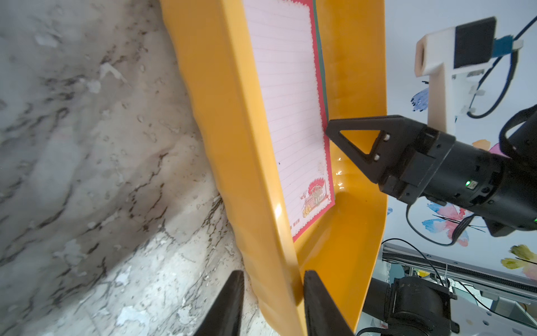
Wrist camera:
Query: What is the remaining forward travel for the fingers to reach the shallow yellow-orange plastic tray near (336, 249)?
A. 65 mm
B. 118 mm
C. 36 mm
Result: B.
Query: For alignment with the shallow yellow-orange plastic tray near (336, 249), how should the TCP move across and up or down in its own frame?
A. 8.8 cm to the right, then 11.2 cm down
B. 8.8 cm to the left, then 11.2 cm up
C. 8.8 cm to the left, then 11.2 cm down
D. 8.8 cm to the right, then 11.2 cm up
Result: A.
